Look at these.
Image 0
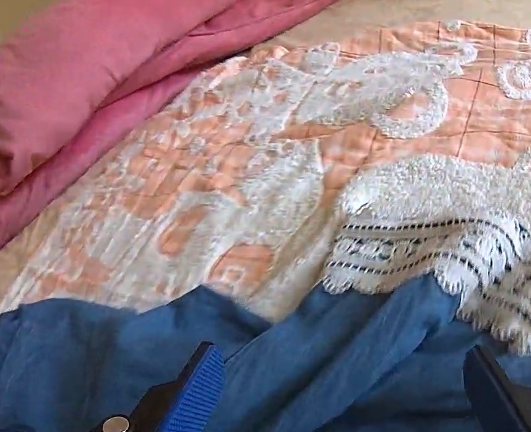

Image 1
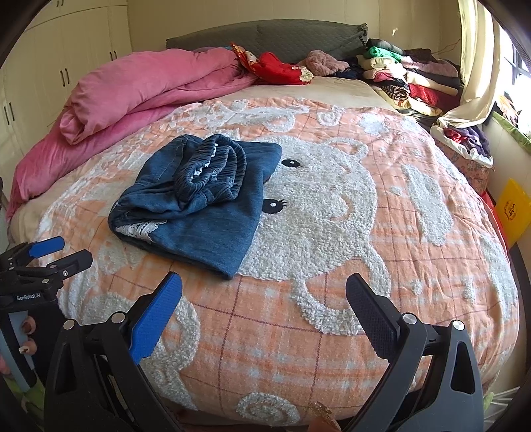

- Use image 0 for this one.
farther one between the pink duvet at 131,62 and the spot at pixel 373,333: The pink duvet at 131,62
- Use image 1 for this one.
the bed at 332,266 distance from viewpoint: 18.9cm
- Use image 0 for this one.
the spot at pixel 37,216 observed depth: 61.4cm
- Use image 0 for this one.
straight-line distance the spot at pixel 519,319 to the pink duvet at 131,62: 61.6cm
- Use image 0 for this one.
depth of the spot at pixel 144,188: 44.1cm
